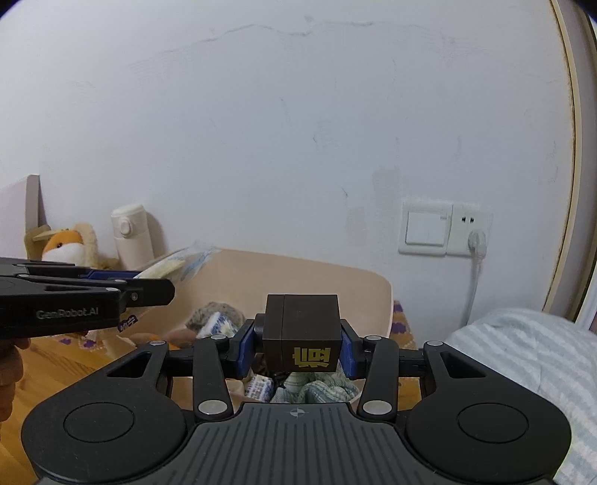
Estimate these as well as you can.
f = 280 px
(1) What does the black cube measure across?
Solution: ~1.3 inches.
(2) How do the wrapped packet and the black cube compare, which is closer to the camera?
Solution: The black cube.
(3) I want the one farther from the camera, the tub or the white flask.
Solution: The white flask.
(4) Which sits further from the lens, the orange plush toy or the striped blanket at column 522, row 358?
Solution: The orange plush toy.
